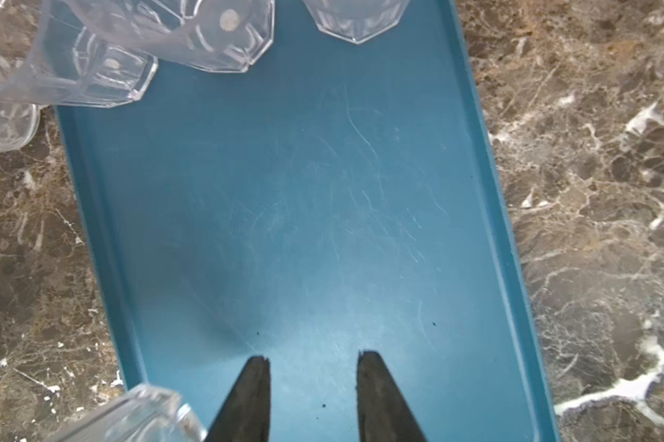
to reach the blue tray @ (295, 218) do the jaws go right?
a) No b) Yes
a) No
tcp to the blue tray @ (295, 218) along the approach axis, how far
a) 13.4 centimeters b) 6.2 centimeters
a) 13.4 centimeters
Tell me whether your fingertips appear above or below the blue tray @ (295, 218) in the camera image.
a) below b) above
a) below
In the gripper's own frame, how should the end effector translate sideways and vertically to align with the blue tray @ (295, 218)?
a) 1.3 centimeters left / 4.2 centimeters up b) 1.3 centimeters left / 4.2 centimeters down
b) 1.3 centimeters left / 4.2 centimeters down
